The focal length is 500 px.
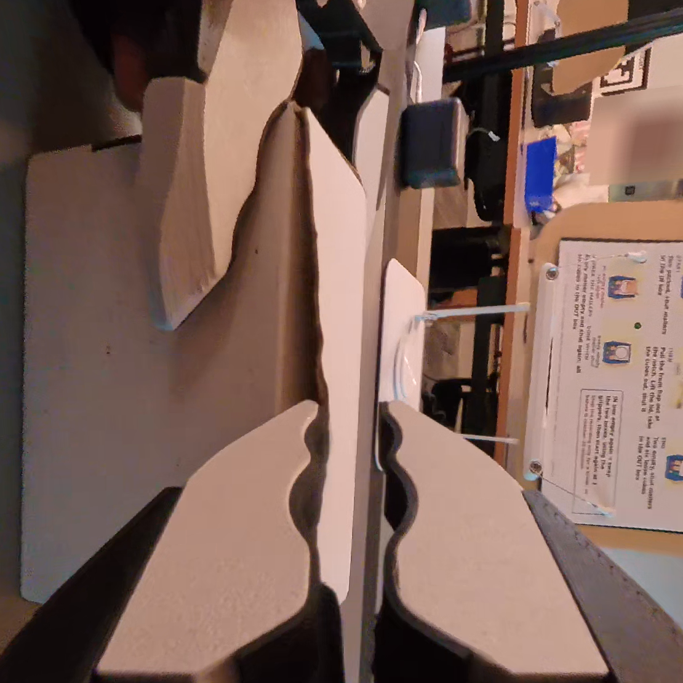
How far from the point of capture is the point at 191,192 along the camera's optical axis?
127mm

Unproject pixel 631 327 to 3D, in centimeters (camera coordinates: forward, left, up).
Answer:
(49.6, -28.7, 0.9)

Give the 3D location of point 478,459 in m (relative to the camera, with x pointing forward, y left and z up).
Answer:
(0.100, -0.029, -0.025)

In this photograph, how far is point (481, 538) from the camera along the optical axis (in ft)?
0.257

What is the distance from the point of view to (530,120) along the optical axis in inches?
79.78

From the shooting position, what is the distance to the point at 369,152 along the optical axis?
0.647ft

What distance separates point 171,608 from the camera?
0.216 ft

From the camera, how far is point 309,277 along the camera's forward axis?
149mm

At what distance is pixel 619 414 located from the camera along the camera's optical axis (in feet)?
1.588

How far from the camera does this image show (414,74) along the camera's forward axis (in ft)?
1.946

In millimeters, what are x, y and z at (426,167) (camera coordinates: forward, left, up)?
(568, -90, 174)

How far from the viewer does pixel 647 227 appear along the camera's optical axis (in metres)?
0.510
